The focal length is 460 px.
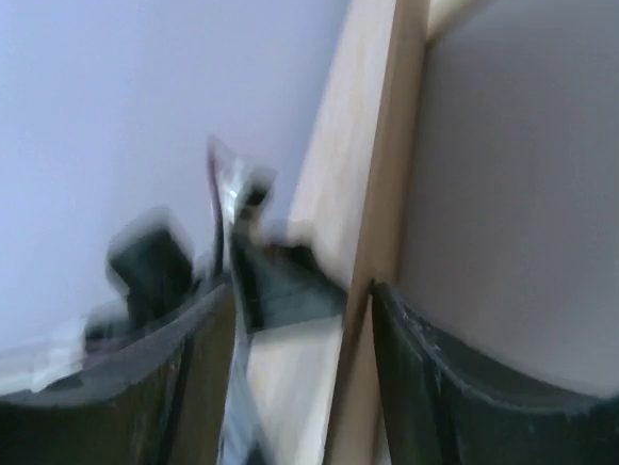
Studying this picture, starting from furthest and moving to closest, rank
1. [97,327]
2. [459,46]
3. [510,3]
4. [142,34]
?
1. [142,34]
2. [97,327]
3. [459,46]
4. [510,3]

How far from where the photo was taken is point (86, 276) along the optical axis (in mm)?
743

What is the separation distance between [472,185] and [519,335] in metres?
0.121

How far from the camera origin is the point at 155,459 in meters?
0.075

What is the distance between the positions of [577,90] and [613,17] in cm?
4.4

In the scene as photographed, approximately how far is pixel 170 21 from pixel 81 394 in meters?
0.730

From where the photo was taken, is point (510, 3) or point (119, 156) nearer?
point (510, 3)

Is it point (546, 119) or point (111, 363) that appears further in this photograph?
point (546, 119)

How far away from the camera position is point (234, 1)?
0.707 meters

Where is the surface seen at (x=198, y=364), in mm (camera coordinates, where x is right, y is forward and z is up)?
(-25, 103, -29)

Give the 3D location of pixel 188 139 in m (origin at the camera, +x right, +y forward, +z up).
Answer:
(-0.194, 0.736, 0.149)

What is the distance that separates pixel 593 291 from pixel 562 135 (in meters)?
0.099

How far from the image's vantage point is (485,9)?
1.243 ft

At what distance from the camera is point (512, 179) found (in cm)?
30.8

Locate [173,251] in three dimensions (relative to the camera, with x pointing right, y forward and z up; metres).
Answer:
(-0.127, 0.432, -0.017)

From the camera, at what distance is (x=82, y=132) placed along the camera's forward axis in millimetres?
691

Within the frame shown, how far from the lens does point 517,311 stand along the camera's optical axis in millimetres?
280

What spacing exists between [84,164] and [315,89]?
0.386 metres

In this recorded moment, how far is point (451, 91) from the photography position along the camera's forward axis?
1.298 feet

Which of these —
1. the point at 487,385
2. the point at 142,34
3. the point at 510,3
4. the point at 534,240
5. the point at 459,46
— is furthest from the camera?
the point at 142,34

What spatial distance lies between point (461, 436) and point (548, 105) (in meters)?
0.285

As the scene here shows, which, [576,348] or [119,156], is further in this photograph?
[119,156]

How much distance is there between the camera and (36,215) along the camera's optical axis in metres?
0.701
